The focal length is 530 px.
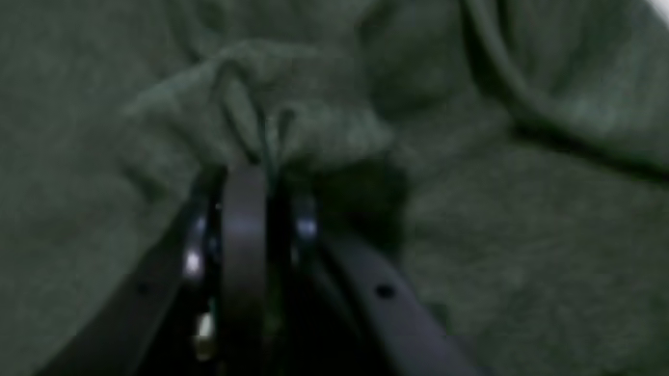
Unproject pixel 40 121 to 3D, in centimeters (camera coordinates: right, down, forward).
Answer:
(-8.0, -1.8, 13.8)

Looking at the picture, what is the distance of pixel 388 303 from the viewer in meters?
0.078

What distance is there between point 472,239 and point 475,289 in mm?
13

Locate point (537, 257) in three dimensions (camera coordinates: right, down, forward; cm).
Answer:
(4.9, 1.8, 13.6)

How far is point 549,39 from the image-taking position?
0.426ft

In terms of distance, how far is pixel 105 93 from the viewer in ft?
0.444

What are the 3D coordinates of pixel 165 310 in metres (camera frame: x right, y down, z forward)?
(-0.025, 0.018, 0.073)

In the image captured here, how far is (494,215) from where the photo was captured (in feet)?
0.442

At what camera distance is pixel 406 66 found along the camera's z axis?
13.0 centimetres

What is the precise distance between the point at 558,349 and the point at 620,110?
58 millimetres

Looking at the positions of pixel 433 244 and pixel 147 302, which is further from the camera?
pixel 433 244

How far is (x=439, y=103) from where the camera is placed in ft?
0.436

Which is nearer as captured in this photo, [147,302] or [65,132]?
[147,302]

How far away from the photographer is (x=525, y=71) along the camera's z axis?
0.129 metres

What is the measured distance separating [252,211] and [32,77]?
86mm

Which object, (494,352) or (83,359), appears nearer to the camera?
(83,359)

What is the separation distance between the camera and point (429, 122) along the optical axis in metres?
0.133

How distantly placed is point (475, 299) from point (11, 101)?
0.439ft

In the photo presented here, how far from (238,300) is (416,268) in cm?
5.7

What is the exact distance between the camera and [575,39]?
5.17 inches
